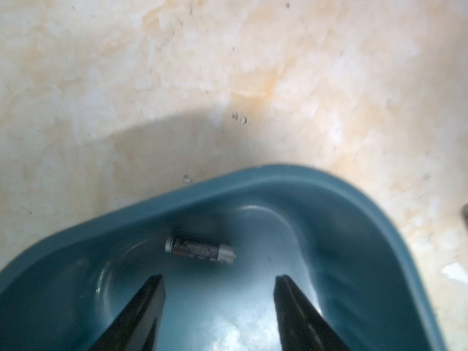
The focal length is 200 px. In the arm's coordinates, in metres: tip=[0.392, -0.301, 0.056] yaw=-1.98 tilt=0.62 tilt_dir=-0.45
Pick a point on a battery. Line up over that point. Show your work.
Battery: pixel (215, 252)
Going straight down, the gripper lands at: (223, 263)
Gap right in the picture ~ -0.005 m
Gap up in the picture ~ 0.007 m
Picture right, in the arm's axes = (cos(yaw), sin(yaw)) = (cos(-1.98), sin(-1.98)) = (-0.398, -0.917)
Picture up, in the arm's axes = (-sin(yaw), cos(yaw)) = (0.917, -0.398)
Move = gap right * picture right + gap up * picture up = -0.005 * (-0.398, -0.917) + 0.007 * (0.917, -0.398) = (0.008, 0.002) m
New position = tip + move = (0.392, -0.301) + (0.008, 0.002) = (0.400, -0.299) m
Length of the move = sqrt(0.008**2 + 0.002**2) = 0.008 m
Already lined up (within 0.02 m)? 0.008 < 0.02, so yes
